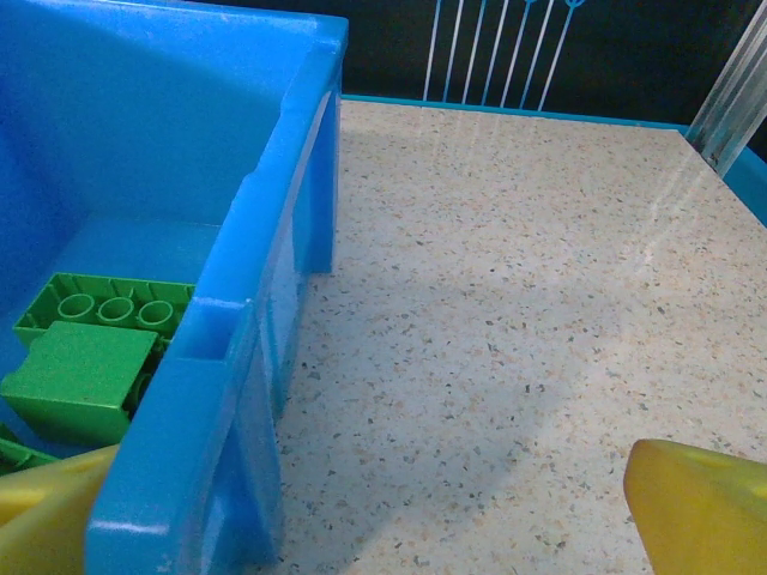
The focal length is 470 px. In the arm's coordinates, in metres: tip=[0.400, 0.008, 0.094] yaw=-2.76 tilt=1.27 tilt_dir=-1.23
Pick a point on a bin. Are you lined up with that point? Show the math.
Bin: pixel (169, 128)
Where the gripper would land if lowered vertically: below the image
Offset right in the image: about -0.102 m
Offset up in the image: about 0.170 m
Image right, in the arm's axes = (cos(yaw), sin(yaw)) = (cos(-2.76), sin(-2.76)) = (-0.928, -0.372)
Image up, in the arm's axes = (-sin(yaw), cos(yaw)) = (0.372, -0.928)
Move = offset right * image right + offset up * image up = -0.102 * (-0.928, -0.372) + 0.170 * (0.372, -0.928) = (0.158, -0.120) m
New position = tip + move = (0.400, 0.008) + (0.158, -0.120) = (0.558, -0.112) m
Distance to move = sqrt(0.158^2 + (-0.120)^2) = 0.198 m
Lined up (within 0.02 m)? 0.198 >= 0.02, so no
